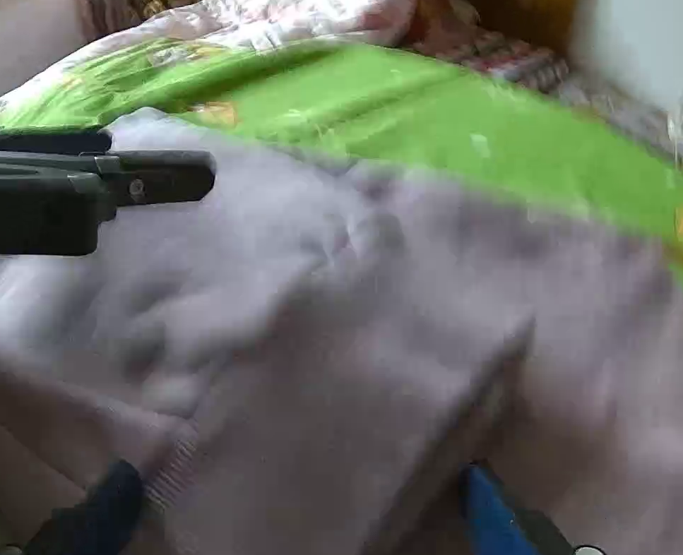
Query: Which of these is closer to the viewer: the spot at <413, 366> or the spot at <610, 373>?
Result: The spot at <413, 366>
Query: Report the point-to-point distance between the spot at <345, 118> and the spot at <610, 373>. Round it.
Result: 0.26 meters
Query: Range to the spot at <59, 334>? Round it.
Result: 0.14 meters
Query: Along the viewing direction, how far away is the spot at <588, 553>? Round it.
Result: 0.06 meters
Query: Any idea how far the spot at <59, 334> is from the spot at <413, 366>? Round it.
Result: 0.13 meters
Query: Judge whether the spot at <345, 118> lies more than 0.2 meters away from the camera.
Result: Yep
Query: Depth-wise, the spot at <120, 259> or the spot at <474, 159>: which comes first?
Result: The spot at <120, 259>
